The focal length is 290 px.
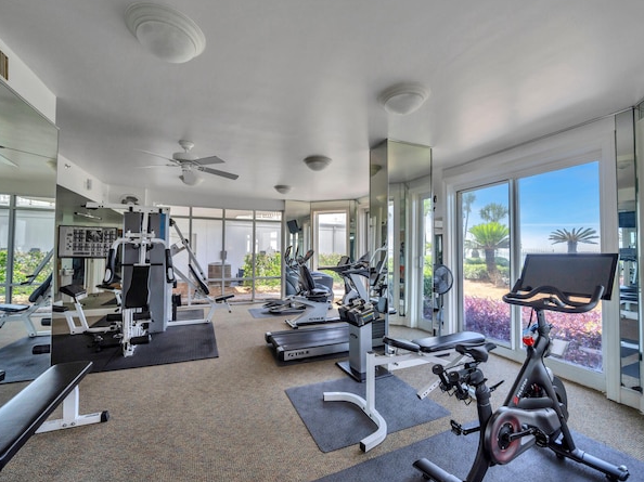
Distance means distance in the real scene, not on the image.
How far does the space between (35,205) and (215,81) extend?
1.78 meters

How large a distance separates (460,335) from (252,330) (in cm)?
372

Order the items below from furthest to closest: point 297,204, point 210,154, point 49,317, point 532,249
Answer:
point 297,204
point 210,154
point 532,249
point 49,317

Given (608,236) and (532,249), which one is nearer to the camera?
(608,236)

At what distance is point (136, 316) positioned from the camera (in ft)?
12.0

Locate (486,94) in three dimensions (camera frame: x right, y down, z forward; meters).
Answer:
(1.36, -1.21, 2.42)

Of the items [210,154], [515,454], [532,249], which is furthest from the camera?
[210,154]

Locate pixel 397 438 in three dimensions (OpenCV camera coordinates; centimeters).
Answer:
(54, 141, 208)

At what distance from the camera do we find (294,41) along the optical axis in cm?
183

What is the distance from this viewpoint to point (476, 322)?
13.9ft

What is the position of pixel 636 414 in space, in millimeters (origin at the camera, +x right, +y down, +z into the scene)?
(2587, 1425, 2375)

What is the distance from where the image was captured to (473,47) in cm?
185

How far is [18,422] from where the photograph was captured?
1.35 metres

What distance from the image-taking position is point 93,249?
5.51 m

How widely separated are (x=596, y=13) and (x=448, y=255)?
324cm

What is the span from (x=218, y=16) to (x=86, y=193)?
192 inches

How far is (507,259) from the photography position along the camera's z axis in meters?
3.76

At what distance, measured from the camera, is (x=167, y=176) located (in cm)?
527

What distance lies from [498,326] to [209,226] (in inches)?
251

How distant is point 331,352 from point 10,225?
10.5 feet

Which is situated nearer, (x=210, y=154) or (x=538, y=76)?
(x=538, y=76)

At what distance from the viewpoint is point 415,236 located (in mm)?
4462

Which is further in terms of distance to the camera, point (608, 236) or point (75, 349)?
point (75, 349)
